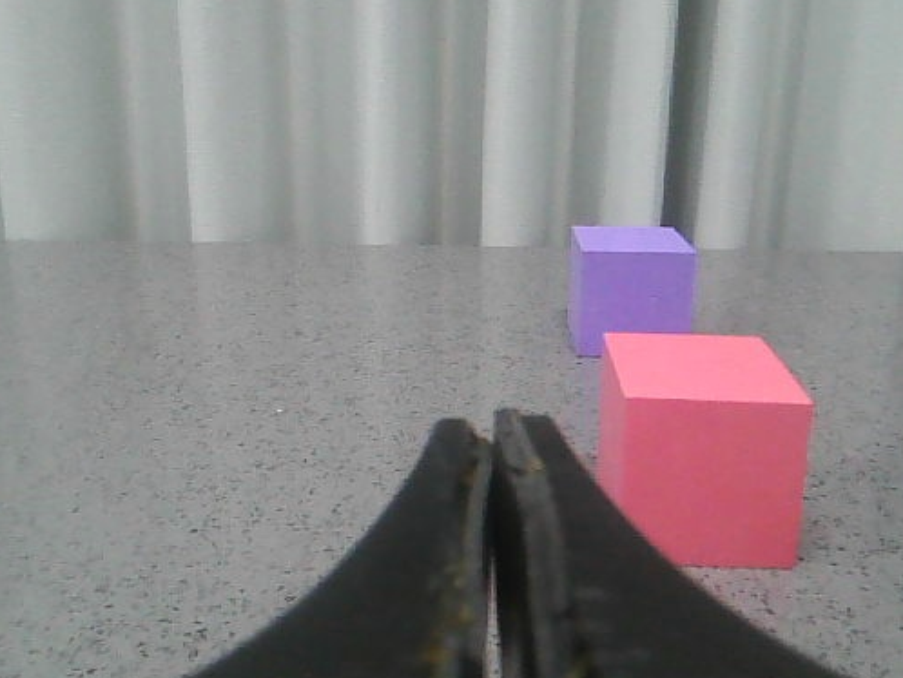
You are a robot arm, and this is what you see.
Wider than 3 centimetres? I mean the red-pink cube near x=704, y=446. (yes/no)

yes

Give an estimate of the distance between the purple cube near x=631, y=289 and the red-pink cube near x=704, y=446. Measure in centimetres.

about 19.2 centimetres

The red-pink cube near x=704, y=446 and the purple cube near x=631, y=289: which one is nearer to the camera?

the red-pink cube

